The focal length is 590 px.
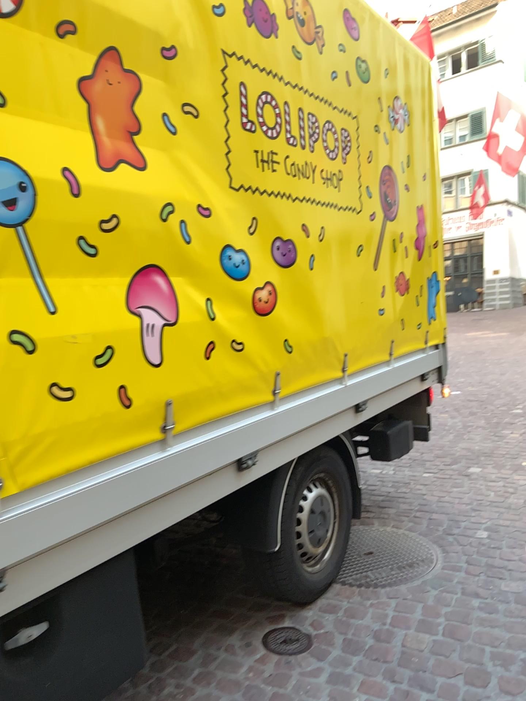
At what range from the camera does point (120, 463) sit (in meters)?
1.54

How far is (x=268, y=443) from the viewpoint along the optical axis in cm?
216

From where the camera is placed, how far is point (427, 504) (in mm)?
3660

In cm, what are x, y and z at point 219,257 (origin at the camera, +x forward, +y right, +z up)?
(189, -14, 29)

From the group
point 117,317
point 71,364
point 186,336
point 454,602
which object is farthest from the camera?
point 454,602

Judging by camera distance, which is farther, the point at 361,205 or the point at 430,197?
the point at 430,197

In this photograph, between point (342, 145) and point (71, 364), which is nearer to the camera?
point (71, 364)

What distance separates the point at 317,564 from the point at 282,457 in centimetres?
64

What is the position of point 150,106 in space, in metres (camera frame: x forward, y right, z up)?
(1.65, -0.32, 0.68)

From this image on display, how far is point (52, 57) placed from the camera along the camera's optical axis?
138 cm

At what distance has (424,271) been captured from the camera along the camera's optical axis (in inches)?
145

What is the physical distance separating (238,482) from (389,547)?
143cm

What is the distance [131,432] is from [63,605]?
1.48 ft

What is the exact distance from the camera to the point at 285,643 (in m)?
2.29

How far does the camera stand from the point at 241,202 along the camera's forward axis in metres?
1.99

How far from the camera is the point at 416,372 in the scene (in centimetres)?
358

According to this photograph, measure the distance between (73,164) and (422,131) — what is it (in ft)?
8.87

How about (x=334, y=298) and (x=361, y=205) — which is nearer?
(x=334, y=298)

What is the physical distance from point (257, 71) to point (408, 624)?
2.20 metres

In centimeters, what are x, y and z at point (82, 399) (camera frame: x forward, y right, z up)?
(142, -44, -12)

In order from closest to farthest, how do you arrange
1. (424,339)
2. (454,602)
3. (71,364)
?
1. (71,364)
2. (454,602)
3. (424,339)

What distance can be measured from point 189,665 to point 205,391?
1.11m

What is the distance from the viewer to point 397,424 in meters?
3.54
